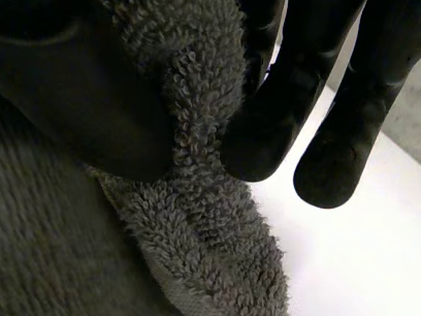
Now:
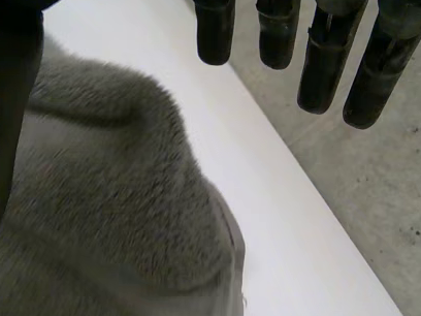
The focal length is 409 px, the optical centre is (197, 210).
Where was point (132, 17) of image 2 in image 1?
out of view
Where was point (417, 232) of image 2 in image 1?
out of view
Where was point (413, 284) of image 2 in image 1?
out of view
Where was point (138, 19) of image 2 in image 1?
out of view
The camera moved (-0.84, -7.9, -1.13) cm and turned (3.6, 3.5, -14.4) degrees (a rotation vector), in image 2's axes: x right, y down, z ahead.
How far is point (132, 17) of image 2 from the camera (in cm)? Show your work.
In image 1: out of view, so can't triangulate
Depth: about 50.5 cm
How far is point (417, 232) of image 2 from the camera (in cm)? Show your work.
In image 1: out of view, so can't triangulate
Depth: about 53.2 cm
